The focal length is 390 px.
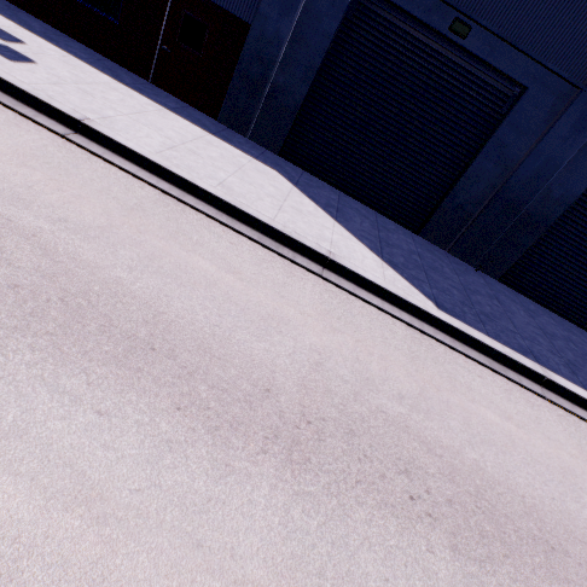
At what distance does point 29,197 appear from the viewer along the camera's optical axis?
4.81 metres

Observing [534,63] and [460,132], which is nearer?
[534,63]

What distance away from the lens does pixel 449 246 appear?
1244 cm

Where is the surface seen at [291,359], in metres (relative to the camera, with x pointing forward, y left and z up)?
(4.80, 0.03, -0.84)

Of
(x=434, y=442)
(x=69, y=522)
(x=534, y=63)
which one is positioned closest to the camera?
(x=69, y=522)

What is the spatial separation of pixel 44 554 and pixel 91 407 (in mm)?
1092

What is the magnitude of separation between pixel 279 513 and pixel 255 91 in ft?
35.8

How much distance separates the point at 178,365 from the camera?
3.81 meters

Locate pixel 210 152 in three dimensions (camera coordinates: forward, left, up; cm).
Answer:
(892, 190, 315)

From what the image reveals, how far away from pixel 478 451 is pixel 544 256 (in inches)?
383

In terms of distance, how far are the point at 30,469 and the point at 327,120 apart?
1145 centimetres

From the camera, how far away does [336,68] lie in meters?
11.1

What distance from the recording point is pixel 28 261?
3935 mm

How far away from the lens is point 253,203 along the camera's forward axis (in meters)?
7.67

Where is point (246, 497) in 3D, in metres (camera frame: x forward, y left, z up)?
(3.05, 0.39, -1.68)

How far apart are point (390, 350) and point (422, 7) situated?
8.80 meters

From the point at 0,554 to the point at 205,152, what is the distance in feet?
26.7

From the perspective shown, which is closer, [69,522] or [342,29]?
[69,522]

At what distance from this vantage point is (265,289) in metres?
5.84

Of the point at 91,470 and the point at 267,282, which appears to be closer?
the point at 91,470

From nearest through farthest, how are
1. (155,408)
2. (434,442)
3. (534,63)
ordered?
(155,408)
(434,442)
(534,63)

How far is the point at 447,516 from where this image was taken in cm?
397

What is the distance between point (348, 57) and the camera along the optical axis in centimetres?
1096
